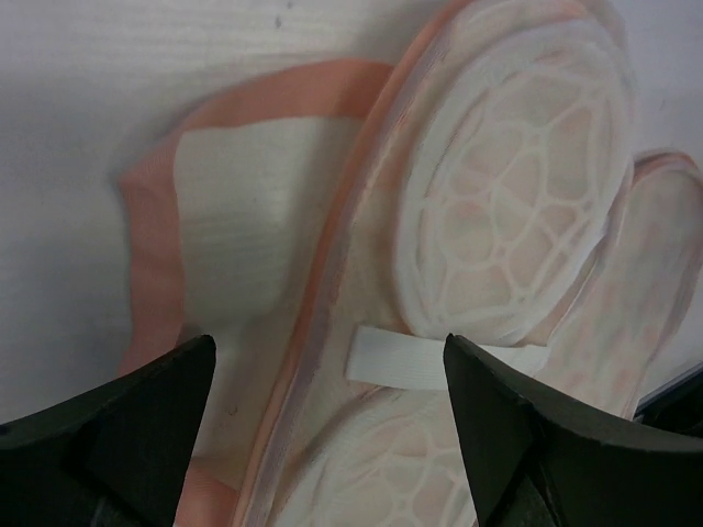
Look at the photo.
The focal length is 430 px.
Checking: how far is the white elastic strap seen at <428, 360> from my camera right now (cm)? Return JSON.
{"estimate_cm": 19.0}
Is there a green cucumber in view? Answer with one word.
No
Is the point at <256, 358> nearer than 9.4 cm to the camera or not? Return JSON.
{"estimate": false}
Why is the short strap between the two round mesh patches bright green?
The strap isn't green; it is white.
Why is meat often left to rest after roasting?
So it keeps its juices
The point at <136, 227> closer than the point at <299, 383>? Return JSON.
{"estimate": true}
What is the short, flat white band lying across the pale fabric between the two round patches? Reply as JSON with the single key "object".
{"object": "strap"}
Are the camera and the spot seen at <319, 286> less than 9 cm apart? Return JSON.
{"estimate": false}
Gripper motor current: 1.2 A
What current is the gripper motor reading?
The gripper motor current reads 1.2 A.
